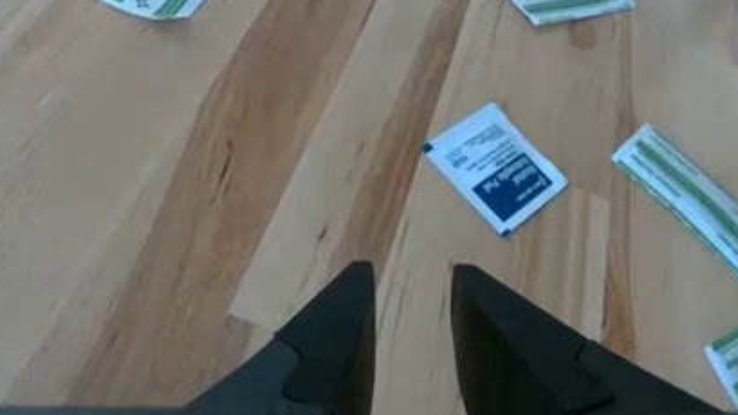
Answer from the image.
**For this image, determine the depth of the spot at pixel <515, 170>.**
Around 0.253 m

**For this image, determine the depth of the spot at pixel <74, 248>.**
Around 0.183 m

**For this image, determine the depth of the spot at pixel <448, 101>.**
Around 0.262 m

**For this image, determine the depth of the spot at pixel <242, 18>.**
Around 0.252 m

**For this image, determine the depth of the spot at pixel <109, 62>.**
Around 0.221 m

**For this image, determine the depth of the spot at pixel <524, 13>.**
Around 0.311 m

